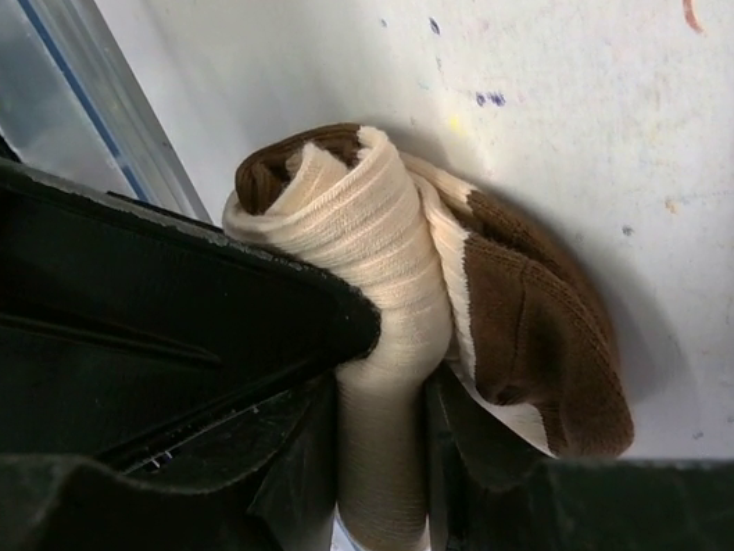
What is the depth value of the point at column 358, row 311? The point at column 358, row 311 lies at roughly 112 mm from the camera.
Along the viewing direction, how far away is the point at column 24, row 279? The point at column 24, row 279 sits 99 mm from the camera.
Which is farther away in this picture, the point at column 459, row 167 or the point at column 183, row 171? Depth comparison of the point at column 459, row 167 and the point at column 183, row 171: the farther is the point at column 183, row 171.
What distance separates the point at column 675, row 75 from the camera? From the lens, the point at column 675, row 75 is about 70 mm away.
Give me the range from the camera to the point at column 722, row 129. The point at column 722, row 129 has a depth from the camera of 69 mm.
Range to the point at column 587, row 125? In this image, the depth of the point at column 587, row 125 is roughly 84 mm.
